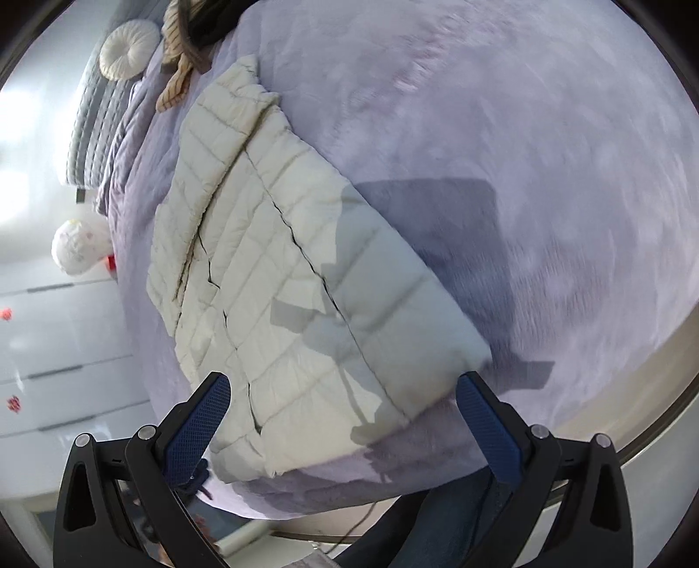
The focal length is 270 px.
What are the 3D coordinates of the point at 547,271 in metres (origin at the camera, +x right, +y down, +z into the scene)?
(0.116, -0.016, 0.119)

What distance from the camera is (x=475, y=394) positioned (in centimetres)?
8.8

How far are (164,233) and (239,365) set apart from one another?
301mm

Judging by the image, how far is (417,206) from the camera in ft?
0.556

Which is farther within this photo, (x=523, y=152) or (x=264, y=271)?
(x=264, y=271)

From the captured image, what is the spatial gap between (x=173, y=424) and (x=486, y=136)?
0.213 meters

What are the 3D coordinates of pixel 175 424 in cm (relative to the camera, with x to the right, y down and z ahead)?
(-5.5, 4.1, 6.7)

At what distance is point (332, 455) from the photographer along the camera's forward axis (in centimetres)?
18.0

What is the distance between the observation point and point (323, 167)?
0.198 m

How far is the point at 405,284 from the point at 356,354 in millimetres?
55

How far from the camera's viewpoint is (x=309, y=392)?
19.3cm

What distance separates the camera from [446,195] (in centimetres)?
15.6

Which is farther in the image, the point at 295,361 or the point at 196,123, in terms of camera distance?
the point at 196,123

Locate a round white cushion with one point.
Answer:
(129, 50)

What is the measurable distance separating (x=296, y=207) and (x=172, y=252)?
28.2 centimetres

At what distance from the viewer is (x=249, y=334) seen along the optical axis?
9.90 inches

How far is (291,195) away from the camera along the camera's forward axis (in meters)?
0.212

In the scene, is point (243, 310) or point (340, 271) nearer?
point (340, 271)
